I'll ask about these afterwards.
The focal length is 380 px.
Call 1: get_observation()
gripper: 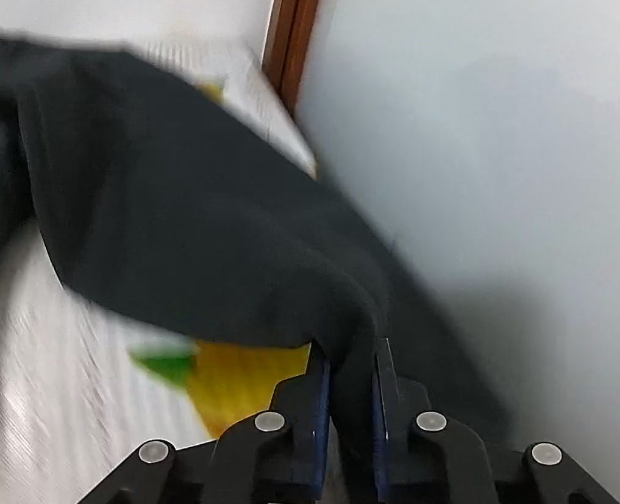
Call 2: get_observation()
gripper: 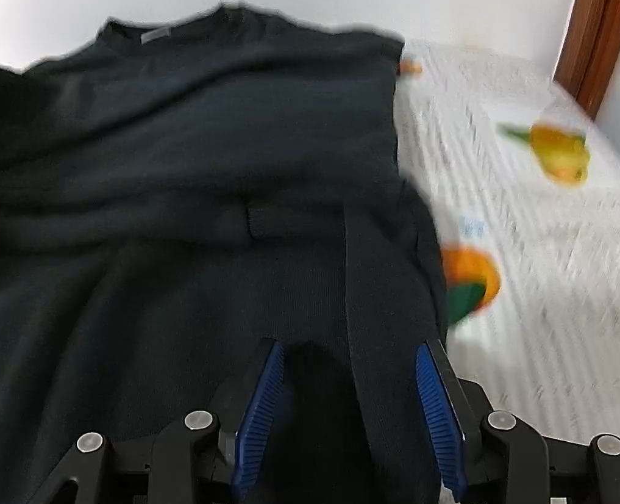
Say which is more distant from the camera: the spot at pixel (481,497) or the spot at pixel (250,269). spot at pixel (250,269)
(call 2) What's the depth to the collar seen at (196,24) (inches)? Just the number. 14.7
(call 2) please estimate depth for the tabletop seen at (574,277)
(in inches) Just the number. 6.6
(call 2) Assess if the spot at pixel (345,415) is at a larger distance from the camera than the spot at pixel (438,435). Yep.
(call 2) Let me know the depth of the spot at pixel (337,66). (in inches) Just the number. 11.4
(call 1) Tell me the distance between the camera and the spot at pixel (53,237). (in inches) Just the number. 6.1
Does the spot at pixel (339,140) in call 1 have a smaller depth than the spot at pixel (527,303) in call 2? Nope.
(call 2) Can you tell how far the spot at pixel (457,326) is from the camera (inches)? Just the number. 6.1
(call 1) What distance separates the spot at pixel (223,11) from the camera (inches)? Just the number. 17.4
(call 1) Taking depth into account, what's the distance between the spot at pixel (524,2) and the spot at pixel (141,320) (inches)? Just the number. 11.0
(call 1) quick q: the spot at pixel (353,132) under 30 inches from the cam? Yep.
